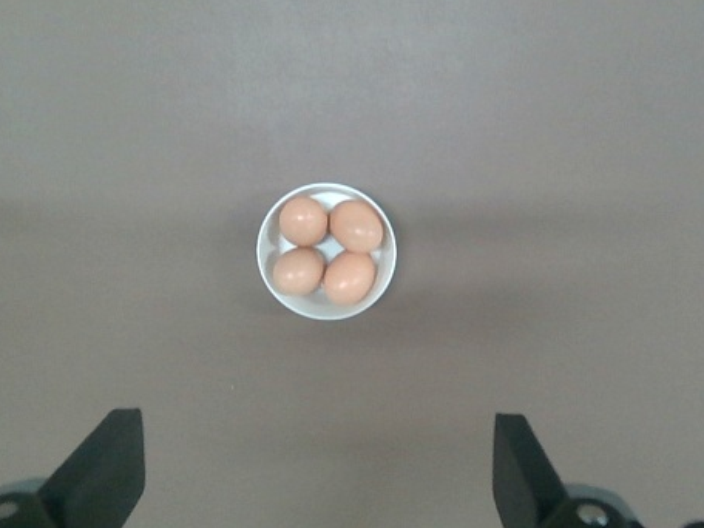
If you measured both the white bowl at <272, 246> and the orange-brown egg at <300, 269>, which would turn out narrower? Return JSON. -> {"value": "orange-brown egg"}
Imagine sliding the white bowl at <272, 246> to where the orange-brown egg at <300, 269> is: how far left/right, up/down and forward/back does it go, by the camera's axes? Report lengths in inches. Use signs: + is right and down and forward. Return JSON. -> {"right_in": 1.0, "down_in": 0.7, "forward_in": -0.8}
